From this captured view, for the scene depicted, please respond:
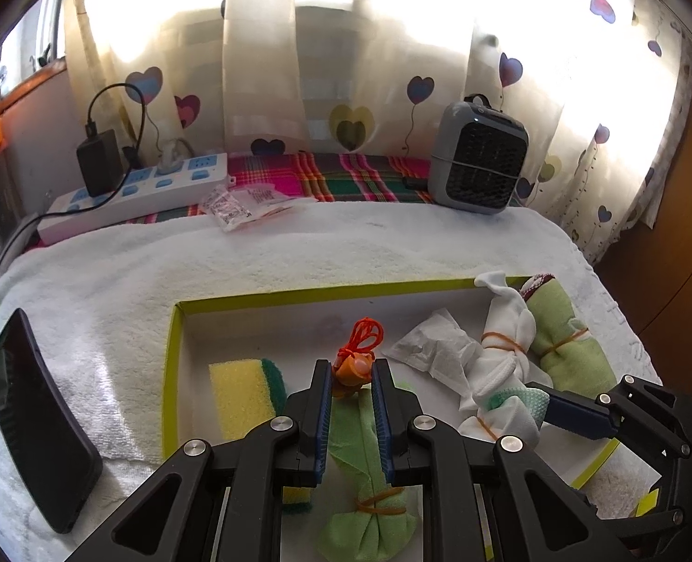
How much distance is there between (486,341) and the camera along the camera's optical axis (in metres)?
0.154

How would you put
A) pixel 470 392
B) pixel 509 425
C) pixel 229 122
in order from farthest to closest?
pixel 229 122 > pixel 470 392 > pixel 509 425

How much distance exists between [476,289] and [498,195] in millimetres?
194

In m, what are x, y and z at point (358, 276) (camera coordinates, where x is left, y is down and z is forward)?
(-0.009, -0.003, 0.203)

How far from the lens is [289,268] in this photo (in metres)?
0.198

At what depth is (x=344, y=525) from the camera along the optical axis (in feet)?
0.283

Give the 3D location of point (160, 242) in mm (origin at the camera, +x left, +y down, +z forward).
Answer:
(150, -33, 195)

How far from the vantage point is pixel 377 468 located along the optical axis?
100 mm

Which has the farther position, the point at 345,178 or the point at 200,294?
the point at 345,178

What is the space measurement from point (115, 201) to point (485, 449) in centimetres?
34.3

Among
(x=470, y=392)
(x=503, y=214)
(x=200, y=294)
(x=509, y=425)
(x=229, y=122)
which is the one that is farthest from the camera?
(x=503, y=214)

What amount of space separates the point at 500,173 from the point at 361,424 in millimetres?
307

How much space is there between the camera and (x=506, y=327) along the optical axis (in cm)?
15.1

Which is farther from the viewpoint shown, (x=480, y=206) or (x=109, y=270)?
(x=480, y=206)

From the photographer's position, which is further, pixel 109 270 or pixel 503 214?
pixel 503 214

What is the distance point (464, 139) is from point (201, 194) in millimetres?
278

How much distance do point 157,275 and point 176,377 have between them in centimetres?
9.8

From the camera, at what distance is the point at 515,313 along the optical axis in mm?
153

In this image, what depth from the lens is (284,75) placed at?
0.259 meters

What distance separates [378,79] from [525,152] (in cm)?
20.4

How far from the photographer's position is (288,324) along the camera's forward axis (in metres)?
0.151

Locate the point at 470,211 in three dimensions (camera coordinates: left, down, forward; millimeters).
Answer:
(-152, -87, 320)

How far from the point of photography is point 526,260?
0.263m
